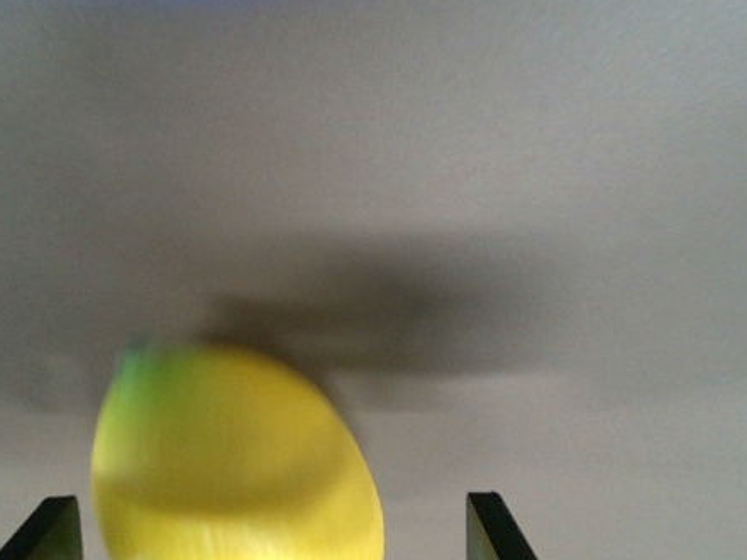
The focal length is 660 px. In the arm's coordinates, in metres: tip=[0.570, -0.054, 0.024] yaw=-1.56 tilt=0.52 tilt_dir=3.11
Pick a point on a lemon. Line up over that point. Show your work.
Lemon: pixel (236, 499)
Where the gripper would land: (275, 503)
Offset right in the picture ~ -0.007 m
Offset up in the picture ~ 0.022 m
Picture right, in the arm's axes = (cos(yaw), sin(yaw)) = (cos(-1.56), sin(-1.56)) = (0.011, -1.000)
Picture up, in the arm's axes = (-sin(yaw), cos(yaw)) = (1.000, 0.011)
Move = offset right * picture right + offset up * picture up = -0.007 * (0.011, -1.000) + 0.022 * (1.000, 0.011) = (0.022, 0.007) m
Target = tip + move = (0.570, -0.054) + (0.022, 0.007) = (0.592, -0.047) m
Distance to move = sqrt(0.022**2 + 0.007**2) = 0.023 m
Lined up before moving (within 0.02 m)? 0.023 >= 0.02, so no
